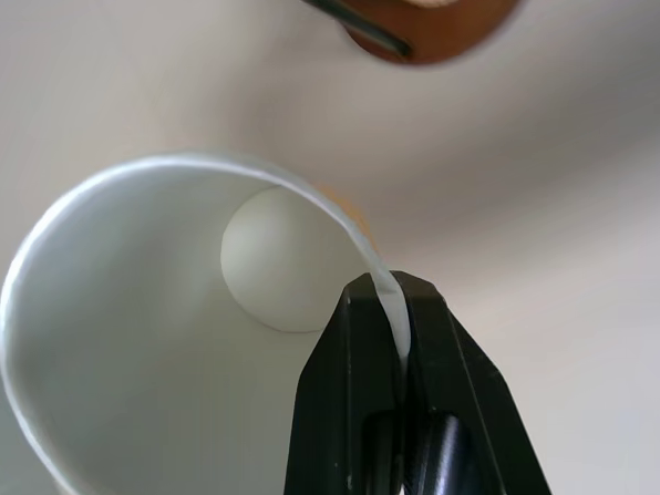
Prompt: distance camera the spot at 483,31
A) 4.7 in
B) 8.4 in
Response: B

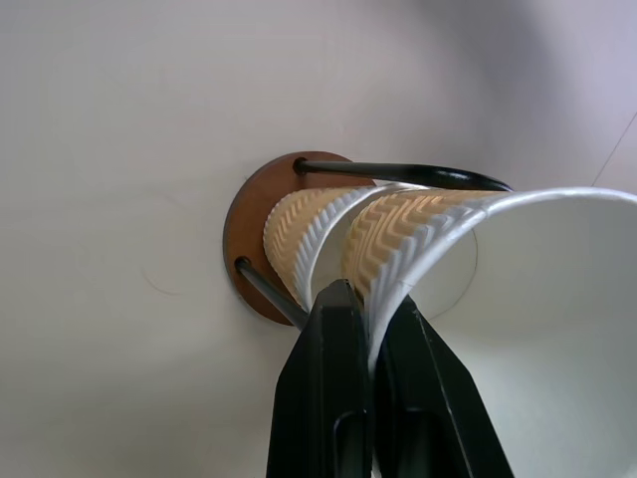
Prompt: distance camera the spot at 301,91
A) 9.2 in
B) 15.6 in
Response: A

